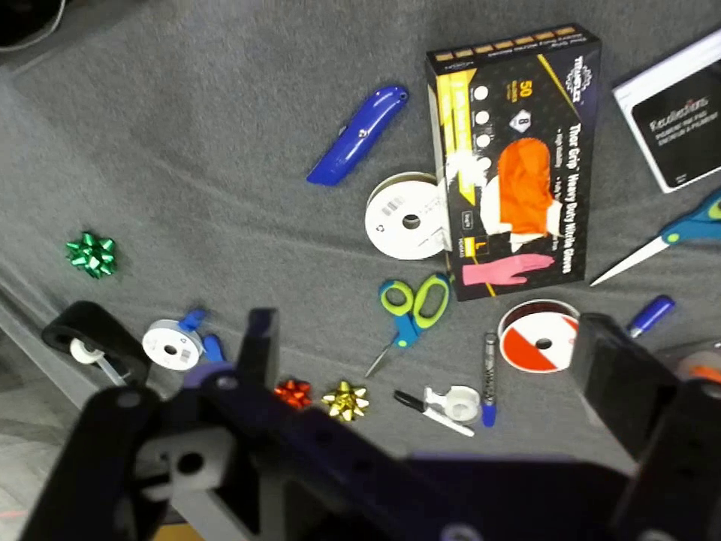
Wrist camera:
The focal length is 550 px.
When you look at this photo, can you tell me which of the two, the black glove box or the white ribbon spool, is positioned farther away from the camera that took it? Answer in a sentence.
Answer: The white ribbon spool sits farther back.
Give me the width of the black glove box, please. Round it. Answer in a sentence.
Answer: It measures about 0.14 metres.
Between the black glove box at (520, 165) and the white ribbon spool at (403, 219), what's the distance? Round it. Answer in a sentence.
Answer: They're about 0.15 metres apart.
